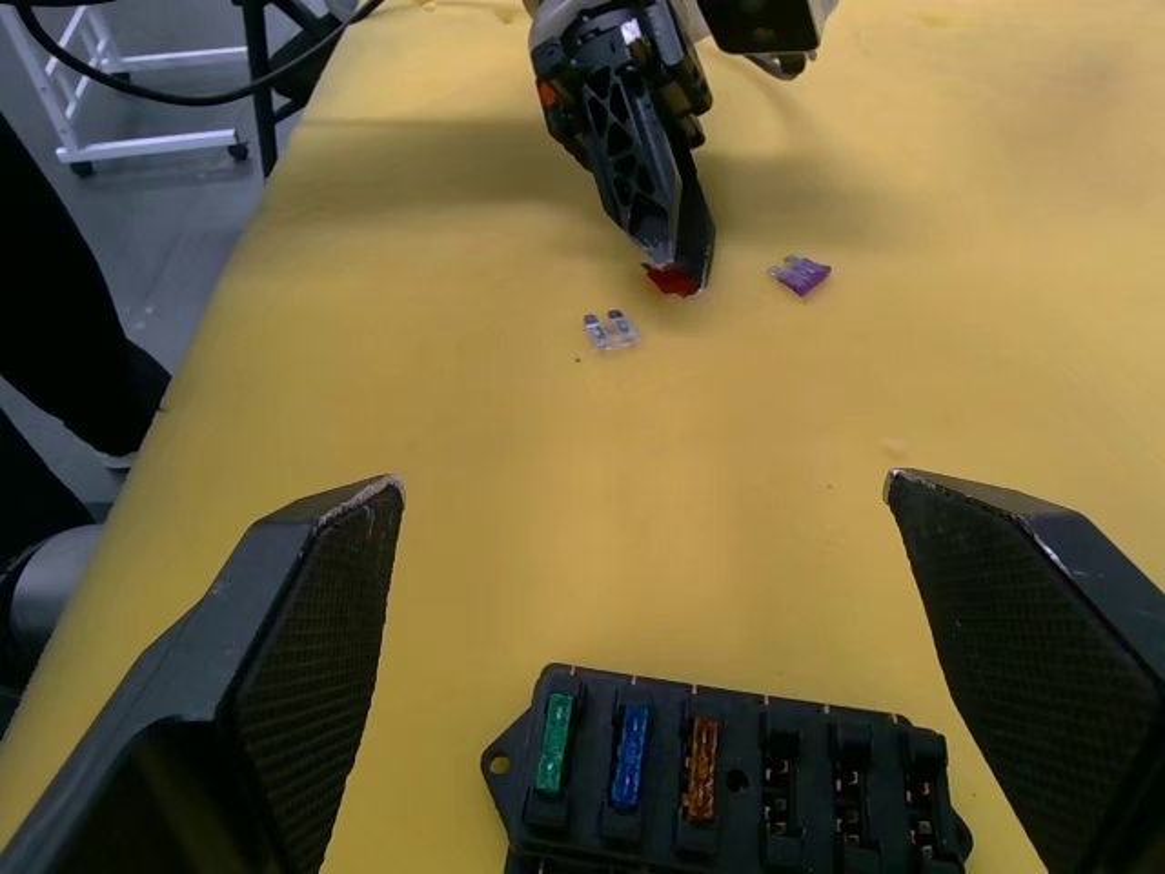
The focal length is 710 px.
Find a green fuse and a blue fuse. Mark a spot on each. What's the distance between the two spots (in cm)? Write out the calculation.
Green fuse: pixel (548, 782), depth ≈ 14.7 cm
Blue fuse: pixel (628, 756), depth ≈ 15.1 cm
Offset in the image plane ≈ 1.7 cm
Depth offset = 15.1 - 14.7 = 0.4 cm
Total distance = √(offset in the image plane² + depth offset²) = √(1.7² + 0.4²) = 1.7 cm
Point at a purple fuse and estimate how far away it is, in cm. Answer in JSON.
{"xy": [803, 274], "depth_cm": 28.5}
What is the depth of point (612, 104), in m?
0.265
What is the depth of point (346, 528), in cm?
8.0
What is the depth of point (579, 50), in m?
0.269
